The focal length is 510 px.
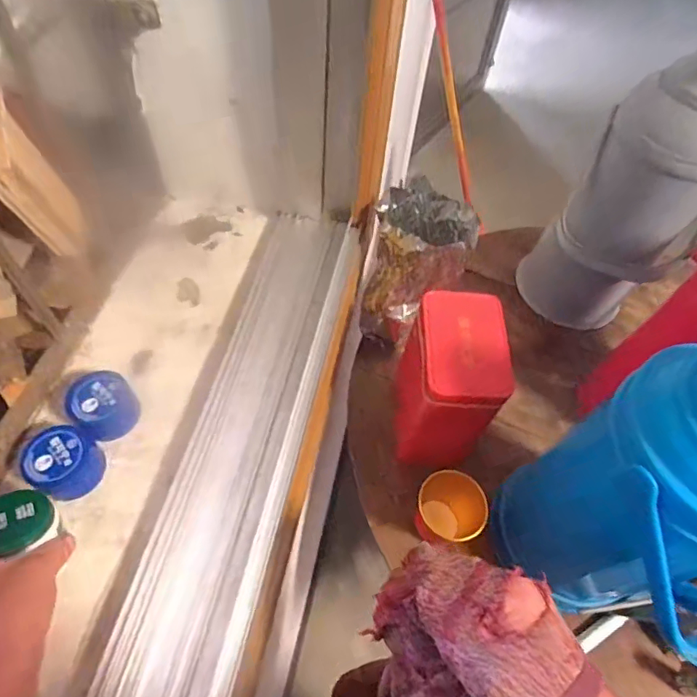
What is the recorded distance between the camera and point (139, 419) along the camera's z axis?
0.544 metres

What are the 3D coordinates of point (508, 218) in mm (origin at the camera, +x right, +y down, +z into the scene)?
(811, -657, 2570)

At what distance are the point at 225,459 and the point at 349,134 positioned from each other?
0.368m

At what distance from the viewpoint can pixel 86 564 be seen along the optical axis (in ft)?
1.530

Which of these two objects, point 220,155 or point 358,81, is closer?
point 358,81

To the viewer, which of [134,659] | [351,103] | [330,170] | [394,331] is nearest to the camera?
[134,659]

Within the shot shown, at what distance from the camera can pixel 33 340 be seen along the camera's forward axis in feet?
1.991

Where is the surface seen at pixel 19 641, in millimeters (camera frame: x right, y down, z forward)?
(-224, 200, 346)

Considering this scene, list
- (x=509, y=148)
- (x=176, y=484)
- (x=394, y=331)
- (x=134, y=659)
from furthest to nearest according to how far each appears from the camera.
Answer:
(x=509, y=148) → (x=394, y=331) → (x=176, y=484) → (x=134, y=659)

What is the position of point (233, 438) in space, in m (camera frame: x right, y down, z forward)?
(-0.113, 0.088, 0.499)

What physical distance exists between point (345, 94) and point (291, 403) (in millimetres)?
321

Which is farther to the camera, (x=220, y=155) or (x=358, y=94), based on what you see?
(x=220, y=155)

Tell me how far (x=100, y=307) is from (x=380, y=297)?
359 millimetres

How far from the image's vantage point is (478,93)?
2270 millimetres

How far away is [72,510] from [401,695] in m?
0.345

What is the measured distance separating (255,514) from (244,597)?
68 millimetres

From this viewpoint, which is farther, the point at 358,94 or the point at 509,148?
the point at 509,148

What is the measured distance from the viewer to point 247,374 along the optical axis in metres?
0.542

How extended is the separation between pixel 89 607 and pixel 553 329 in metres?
0.727

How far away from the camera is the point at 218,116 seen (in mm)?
618

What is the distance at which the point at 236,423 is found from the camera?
50.8 centimetres

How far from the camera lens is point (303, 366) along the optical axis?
1.789ft

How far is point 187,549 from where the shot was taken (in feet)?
1.453
